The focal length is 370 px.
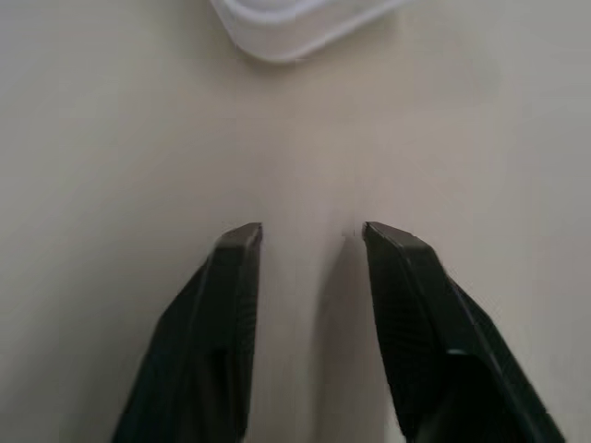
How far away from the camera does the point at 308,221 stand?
0.350 ft

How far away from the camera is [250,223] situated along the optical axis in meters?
0.10

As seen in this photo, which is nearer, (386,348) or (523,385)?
(523,385)

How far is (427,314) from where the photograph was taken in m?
0.06

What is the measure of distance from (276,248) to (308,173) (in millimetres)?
26

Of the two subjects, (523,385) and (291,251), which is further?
(291,251)

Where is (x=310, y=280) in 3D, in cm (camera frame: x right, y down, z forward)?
(0.5, 1.6, 9.9)

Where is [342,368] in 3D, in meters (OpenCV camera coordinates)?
(0.013, 0.036, 0.089)

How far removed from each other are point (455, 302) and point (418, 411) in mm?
20

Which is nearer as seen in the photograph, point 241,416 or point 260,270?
point 241,416

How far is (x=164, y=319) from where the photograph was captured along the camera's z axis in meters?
0.06

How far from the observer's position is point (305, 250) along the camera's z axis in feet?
0.34

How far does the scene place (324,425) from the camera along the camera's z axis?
0.276 ft

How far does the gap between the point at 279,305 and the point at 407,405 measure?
40 mm

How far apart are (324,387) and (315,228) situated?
4.2 centimetres

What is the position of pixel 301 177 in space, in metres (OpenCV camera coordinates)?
(0.003, -0.013, 0.111)

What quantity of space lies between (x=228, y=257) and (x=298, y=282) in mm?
32

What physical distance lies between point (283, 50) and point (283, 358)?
87mm

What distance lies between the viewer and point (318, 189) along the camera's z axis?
0.11 m

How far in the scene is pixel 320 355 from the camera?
9.1cm

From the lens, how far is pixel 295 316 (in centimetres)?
9.5
